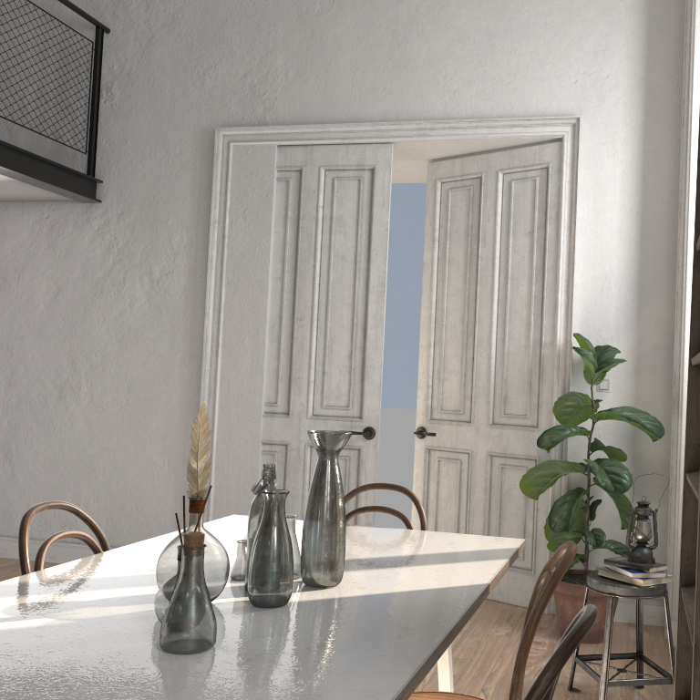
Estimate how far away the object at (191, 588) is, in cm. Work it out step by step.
Edge pixels: (195, 531), (187, 654)
Actual span ≈ 23.2 cm
Span in the image = sqrt((195 - 187)^2 + (654 - 531)^2) = 123 px
Focal length ≈ 810 px
Distance = focal length * actual span / span in the image = 810 * 23.2 / 123 = 152.8 cm
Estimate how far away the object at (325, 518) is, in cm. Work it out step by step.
Edge pixels: (329, 431), (321, 587)
Actual span ≈ 39.5 cm
Span in the image = sqrt((329 - 321)^2 + (587 - 431)^2) = 156 px
Distance = focal length * actual span / span in the image = 810 * 39.5 / 156 = 205.1 cm
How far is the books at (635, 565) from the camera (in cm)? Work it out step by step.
Edge pixels: (603, 563), (667, 567)
Actual span ≈ 26.5 cm
Span in the image = sqrt((667 - 603)^2 + (567 - 563)^2) = 64 px
Distance = focal length * actual span / span in the image = 810 * 26.5 / 64 = 335.4 cm
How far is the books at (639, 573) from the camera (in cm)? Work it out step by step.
Edge pixels: (606, 569), (666, 572)
Actual span ≈ 25.4 cm
Span in the image = sqrt((666 - 606)^2 + (572 - 569)^2) = 60 px
Distance = focal length * actual span / span in the image = 810 * 25.4 / 60 = 342.9 cm
